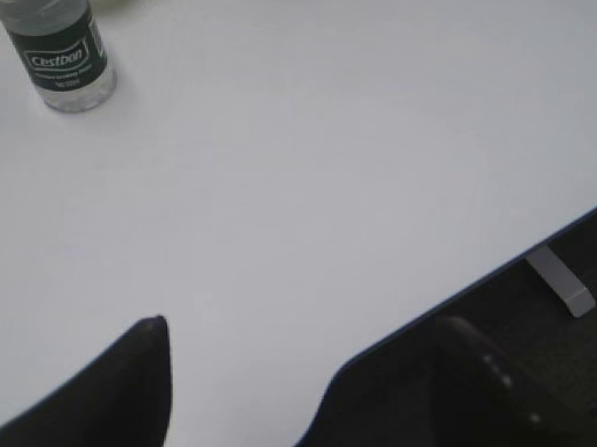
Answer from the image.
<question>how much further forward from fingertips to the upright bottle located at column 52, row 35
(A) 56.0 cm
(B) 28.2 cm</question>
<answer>B</answer>
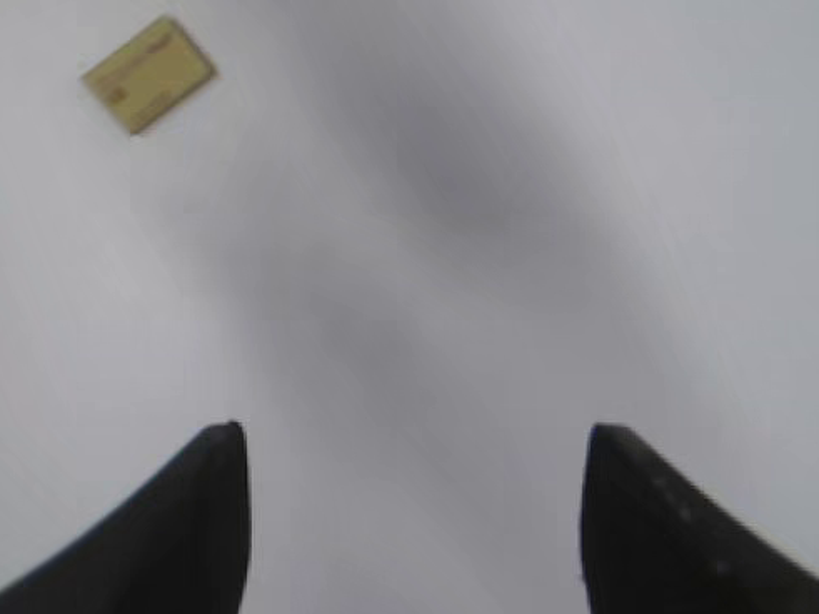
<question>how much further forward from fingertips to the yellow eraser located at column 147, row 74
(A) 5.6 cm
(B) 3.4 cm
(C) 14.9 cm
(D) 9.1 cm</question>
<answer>C</answer>
